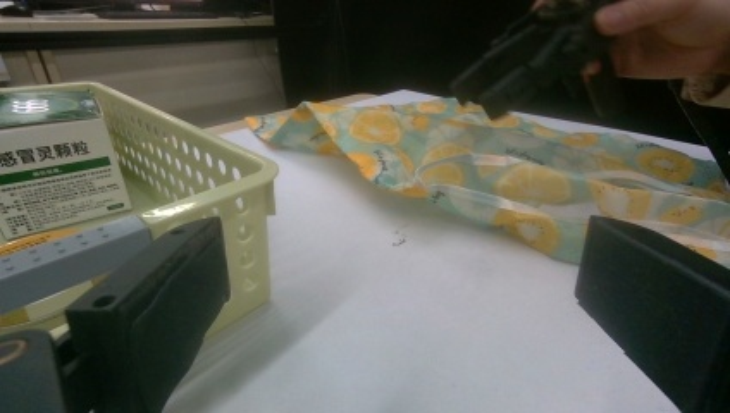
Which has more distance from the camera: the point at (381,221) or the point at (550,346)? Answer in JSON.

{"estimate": "point at (381,221)"}

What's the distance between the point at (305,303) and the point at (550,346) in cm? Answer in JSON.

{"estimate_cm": 13.0}

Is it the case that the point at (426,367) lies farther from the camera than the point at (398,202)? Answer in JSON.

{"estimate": false}

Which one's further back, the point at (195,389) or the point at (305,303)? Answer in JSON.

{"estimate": "point at (305,303)"}

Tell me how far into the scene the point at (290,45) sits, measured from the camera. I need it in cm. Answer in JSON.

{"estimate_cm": 140.9}

